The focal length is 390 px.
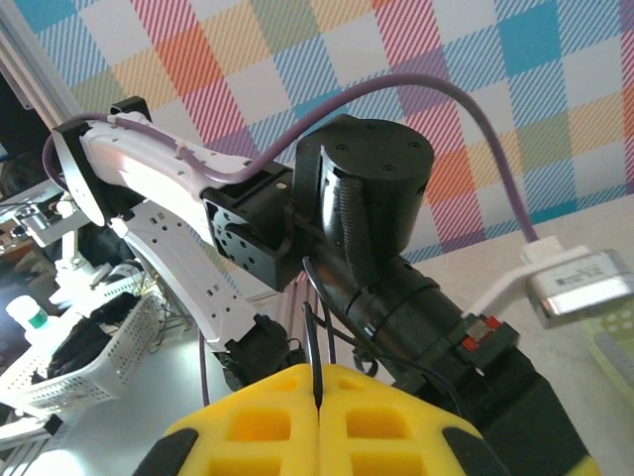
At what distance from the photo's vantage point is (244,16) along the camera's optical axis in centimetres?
61.0

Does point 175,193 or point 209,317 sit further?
point 209,317

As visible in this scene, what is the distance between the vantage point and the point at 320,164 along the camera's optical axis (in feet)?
0.659

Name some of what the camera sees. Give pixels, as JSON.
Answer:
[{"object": "thin dark cable", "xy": [315, 348]}]

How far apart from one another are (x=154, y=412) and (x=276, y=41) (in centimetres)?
63.8

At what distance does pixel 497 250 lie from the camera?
26.22 inches

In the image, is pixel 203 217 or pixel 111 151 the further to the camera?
pixel 111 151

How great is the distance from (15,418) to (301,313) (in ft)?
2.054

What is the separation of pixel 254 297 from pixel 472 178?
49.9 centimetres

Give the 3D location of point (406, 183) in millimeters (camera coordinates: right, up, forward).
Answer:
(44, 26, 180)

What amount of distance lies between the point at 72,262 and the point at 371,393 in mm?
1412

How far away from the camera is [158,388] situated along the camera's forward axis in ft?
2.257

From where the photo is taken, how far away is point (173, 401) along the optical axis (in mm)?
642

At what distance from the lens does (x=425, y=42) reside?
2.019 ft

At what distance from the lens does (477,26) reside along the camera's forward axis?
60.3 centimetres

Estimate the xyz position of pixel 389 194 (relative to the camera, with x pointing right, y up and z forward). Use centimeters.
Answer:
(3.6, 2.1, 18.2)

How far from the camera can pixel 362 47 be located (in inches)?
24.53

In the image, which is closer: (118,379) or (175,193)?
(175,193)
